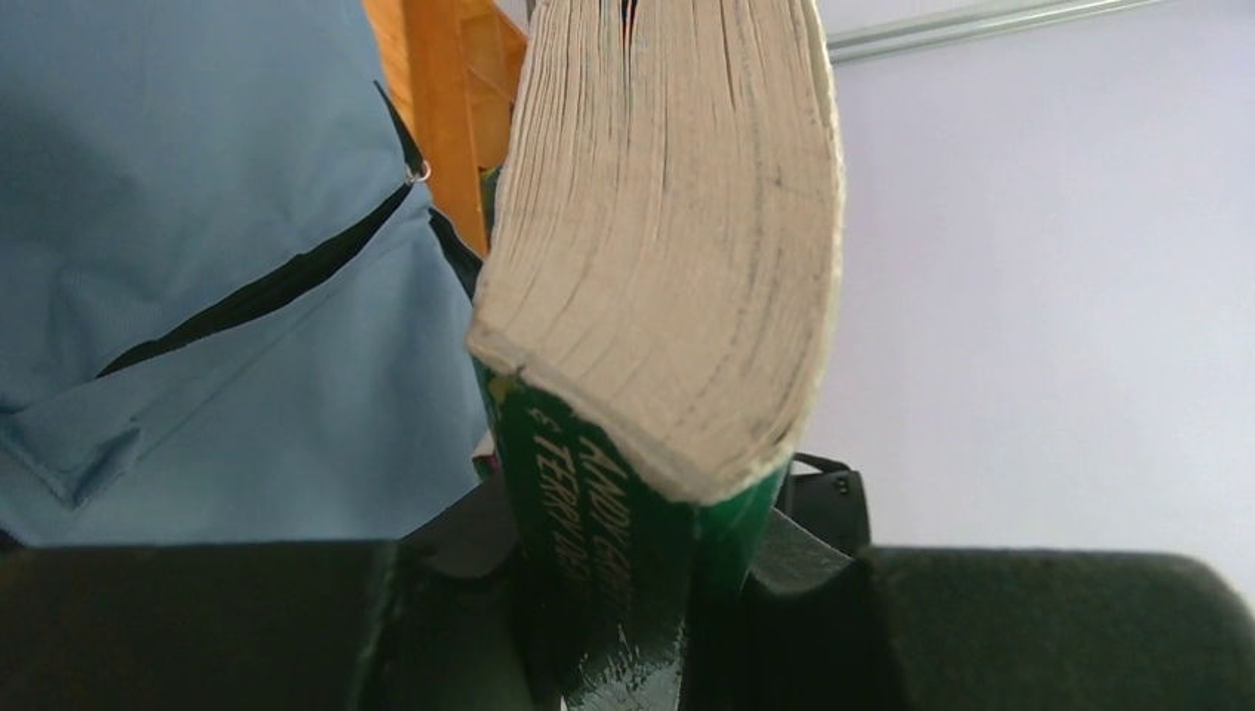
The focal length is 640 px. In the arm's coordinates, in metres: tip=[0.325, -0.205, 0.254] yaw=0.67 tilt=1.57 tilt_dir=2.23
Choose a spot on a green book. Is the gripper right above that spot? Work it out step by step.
Green book: pixel (656, 299)
Spot straight below the gripper: (24, 524)
Offset right in the image ≈ -0.082 m, ignoring height (the point only appears right of the landing spot because of the viewpoint)
Offset up in the image ≈ -0.039 m, ignoring height (the point only appears above the landing spot because of the viewpoint)
Image right, in the arm's axes = (cos(yaw), sin(yaw)) = (cos(0.67), sin(0.67)) = (0.784, 0.621)
Image up, in the arm's axes = (-sin(yaw), cos(yaw)) = (-0.621, 0.784)
Move = offset right · image right + offset up · image up = -0.082 · (0.784, 0.621) + (-0.039) · (-0.621, 0.784) = (-0.040, -0.081) m
New position = tip + move = (0.325, -0.205) + (-0.040, -0.081) = (0.285, -0.286) m
Distance to move = √((-0.040)² + (-0.081)²) = 0.090 m
Lined up (within 0.02 m)? 0.090 ≥ 0.02, so no
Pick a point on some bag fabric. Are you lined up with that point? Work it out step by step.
Bag fabric: pixel (202, 148)
Spot straight below the gripper: (24, 524)
Offset right in the image ≈ -0.044 m, ignoring height (the point only appears right of the landing spot because of the viewpoint)
Offset up in the image ≈ 0.118 m
Image right, in the arm's axes = (cos(yaw), sin(yaw)) = (cos(0.67), sin(0.67)) = (0.784, 0.621)
Image up, in the arm's axes = (-sin(yaw), cos(yaw)) = (-0.621, 0.784)
Move = offset right · image right + offset up · image up = -0.044 · (0.784, 0.621) + 0.118 · (-0.621, 0.784) = (-0.108, 0.065) m
New position = tip + move = (0.325, -0.205) + (-0.108, 0.065) = (0.217, -0.140) m
Distance to move = √((-0.108)² + 0.065²) = 0.126 m
Lined up (within 0.02 m)? 0.126 ≥ 0.02, so no
